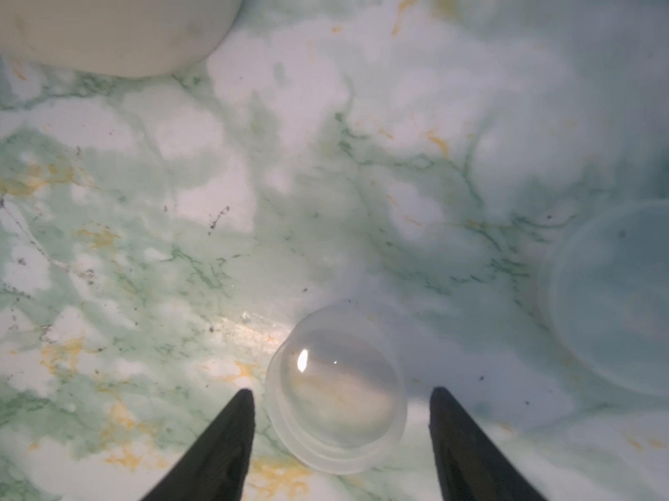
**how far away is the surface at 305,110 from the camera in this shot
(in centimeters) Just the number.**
10.3

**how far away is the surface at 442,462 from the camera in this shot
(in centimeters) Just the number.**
8.4

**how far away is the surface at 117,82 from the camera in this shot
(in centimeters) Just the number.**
11.4

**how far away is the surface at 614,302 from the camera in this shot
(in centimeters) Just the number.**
9.5

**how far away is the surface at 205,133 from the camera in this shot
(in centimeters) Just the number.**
11.1

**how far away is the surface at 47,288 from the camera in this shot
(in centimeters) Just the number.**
13.2

